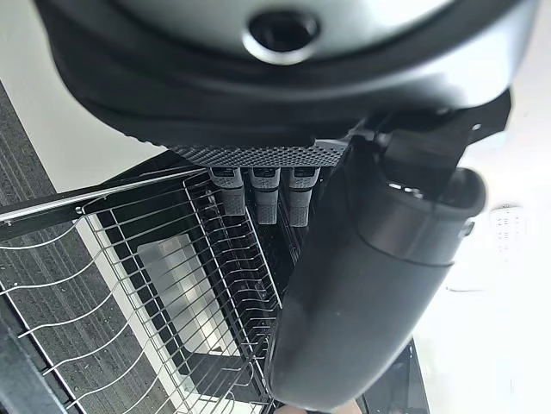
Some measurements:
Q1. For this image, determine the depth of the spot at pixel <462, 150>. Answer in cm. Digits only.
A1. 5.5

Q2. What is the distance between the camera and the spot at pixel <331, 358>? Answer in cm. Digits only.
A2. 8.3

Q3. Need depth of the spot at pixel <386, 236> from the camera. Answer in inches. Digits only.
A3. 2.4

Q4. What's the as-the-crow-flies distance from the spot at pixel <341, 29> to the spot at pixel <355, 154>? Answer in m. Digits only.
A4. 0.025

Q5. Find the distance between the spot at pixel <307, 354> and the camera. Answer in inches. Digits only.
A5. 3.3

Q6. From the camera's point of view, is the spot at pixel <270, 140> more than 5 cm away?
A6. Yes

